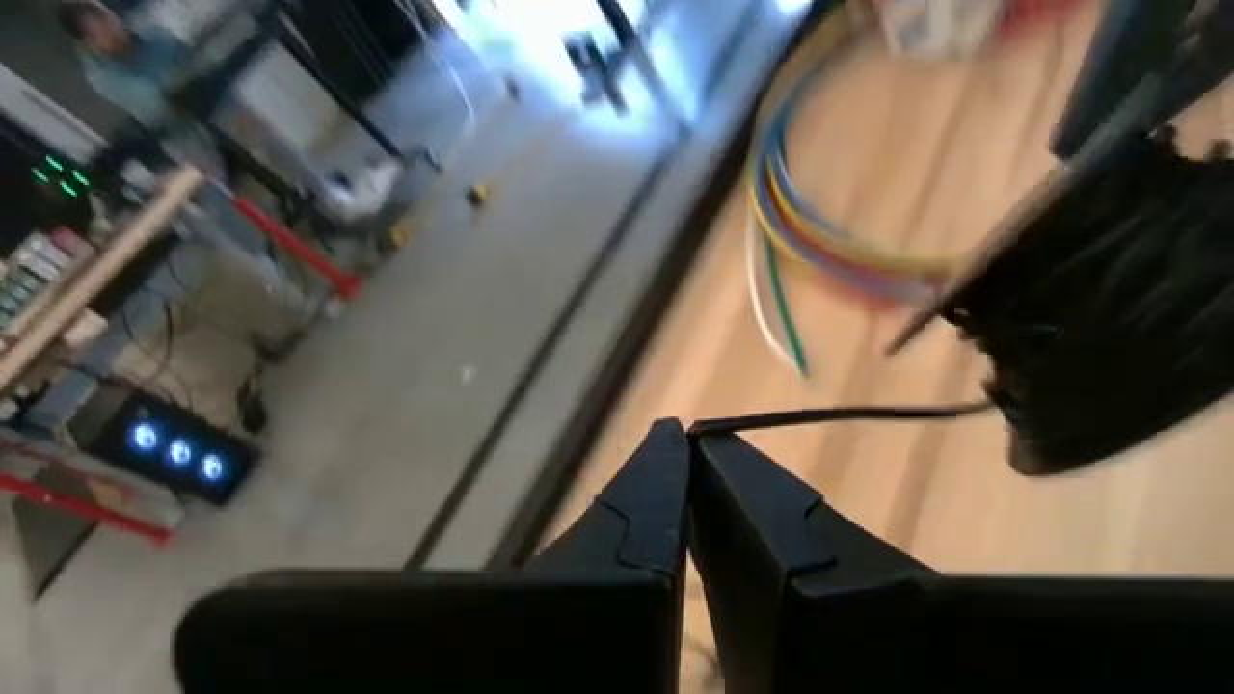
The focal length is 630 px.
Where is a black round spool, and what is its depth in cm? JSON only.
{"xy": [1094, 309], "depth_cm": 9.1}
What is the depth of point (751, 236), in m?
0.440
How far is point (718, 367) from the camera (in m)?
0.389
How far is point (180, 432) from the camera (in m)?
2.175
